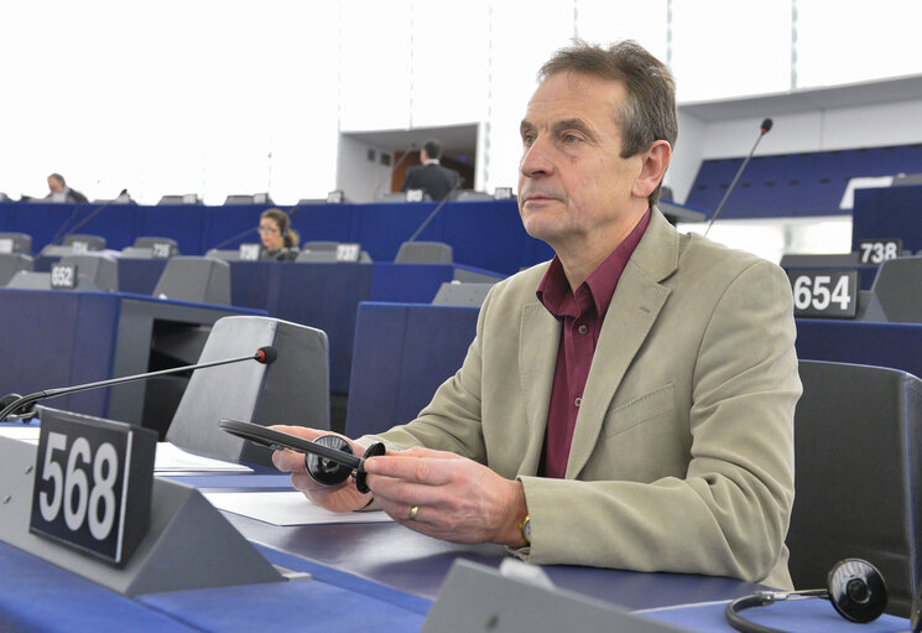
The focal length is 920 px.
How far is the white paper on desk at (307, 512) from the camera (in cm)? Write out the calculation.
Opposite edges: (220, 510), (383, 512)
Real size ≈ 19.2 cm
Apparent size = √((383 − 220)² + (512 − 510)²) = 163 px
Depth = focal length × real size / apparent size = 920 × 19.2 / 163 = 108.4 cm
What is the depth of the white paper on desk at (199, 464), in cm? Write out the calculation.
Opposite edges: (155, 464), (253, 470)
Real size ≈ 15.0 cm
Apparent size = √((253 − 155)² + (470 − 464)²) = 98 px
Depth = focal length × real size / apparent size = 920 × 15.0 / 98 = 140.8 cm
